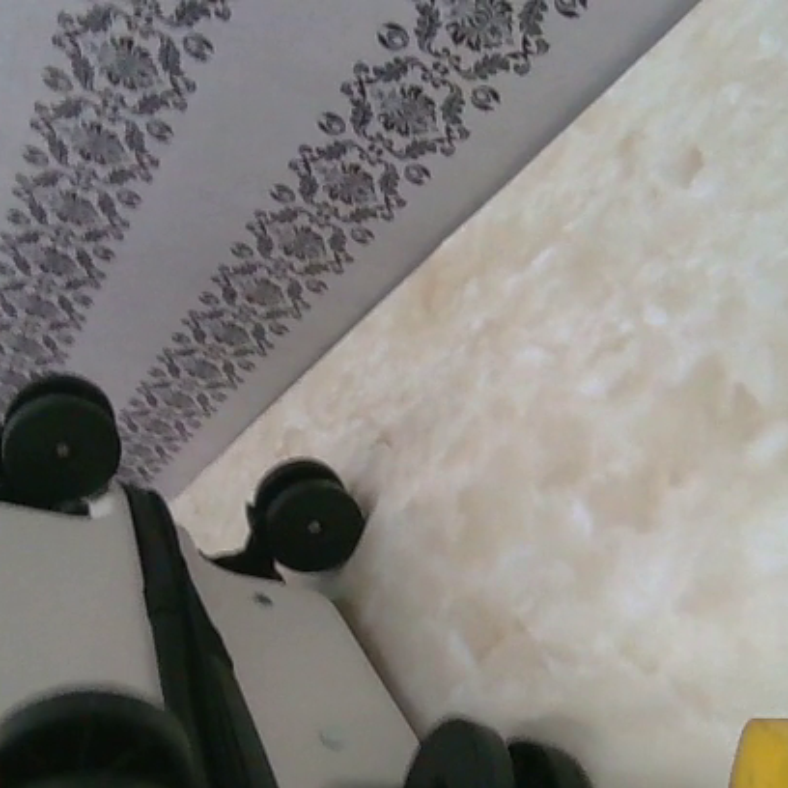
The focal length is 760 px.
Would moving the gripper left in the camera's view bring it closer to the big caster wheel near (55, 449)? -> yes
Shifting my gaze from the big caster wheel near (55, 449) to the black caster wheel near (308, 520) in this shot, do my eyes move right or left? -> right
